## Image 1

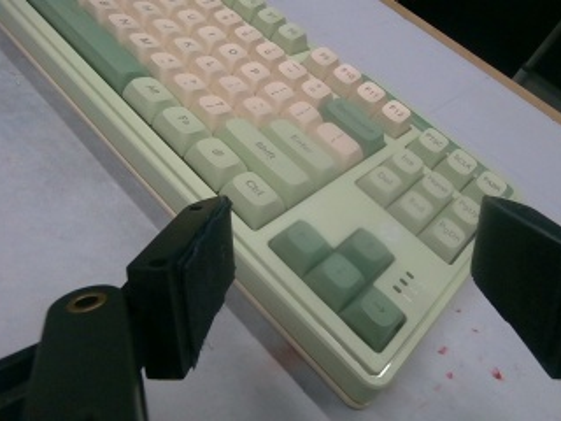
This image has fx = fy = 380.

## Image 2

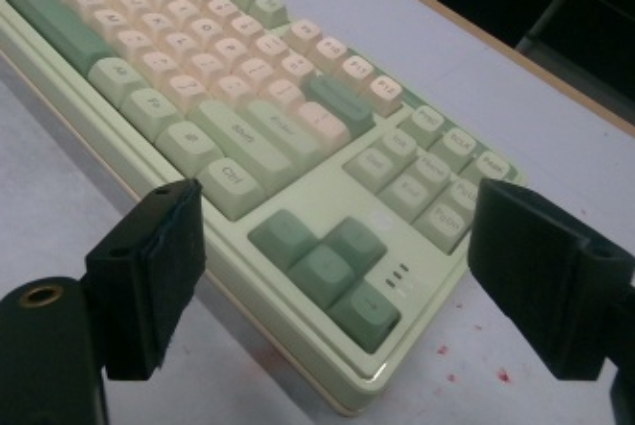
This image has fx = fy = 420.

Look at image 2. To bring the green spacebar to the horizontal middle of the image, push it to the right.
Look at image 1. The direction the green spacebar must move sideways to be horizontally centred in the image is right.
